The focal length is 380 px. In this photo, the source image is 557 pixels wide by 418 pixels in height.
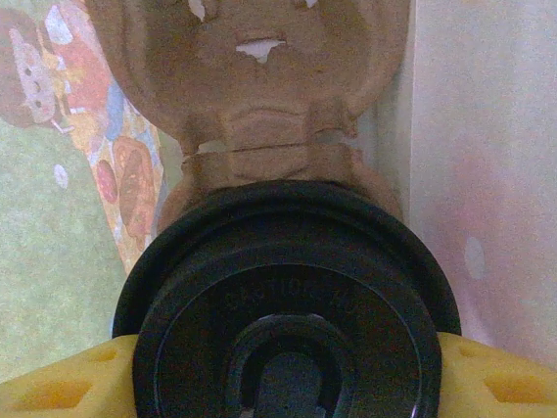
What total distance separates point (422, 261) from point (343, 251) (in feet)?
0.083

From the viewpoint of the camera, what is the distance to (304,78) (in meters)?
0.104

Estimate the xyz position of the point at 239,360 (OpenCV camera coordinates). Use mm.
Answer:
(-8, 31, 76)

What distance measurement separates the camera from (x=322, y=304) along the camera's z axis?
0.077 metres

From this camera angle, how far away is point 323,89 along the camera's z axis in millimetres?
105

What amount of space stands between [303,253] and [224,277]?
0.052 feet

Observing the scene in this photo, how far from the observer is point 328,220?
85 mm

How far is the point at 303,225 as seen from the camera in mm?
81

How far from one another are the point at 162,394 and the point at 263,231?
0.040 metres

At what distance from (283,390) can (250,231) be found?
0.034m

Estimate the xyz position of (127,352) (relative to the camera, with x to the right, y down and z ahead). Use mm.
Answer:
(-33, 32, 83)

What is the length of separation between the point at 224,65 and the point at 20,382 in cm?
8.6

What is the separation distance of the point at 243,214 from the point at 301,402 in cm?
4.2

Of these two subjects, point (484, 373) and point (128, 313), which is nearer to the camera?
point (484, 373)

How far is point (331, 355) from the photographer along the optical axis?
7.6cm

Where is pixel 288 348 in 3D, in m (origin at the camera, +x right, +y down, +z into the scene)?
(0.002, 0.028, 0.077)

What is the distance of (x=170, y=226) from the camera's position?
0.087 metres

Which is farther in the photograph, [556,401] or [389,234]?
[389,234]

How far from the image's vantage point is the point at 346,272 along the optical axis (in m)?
0.074

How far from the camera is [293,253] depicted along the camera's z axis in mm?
74
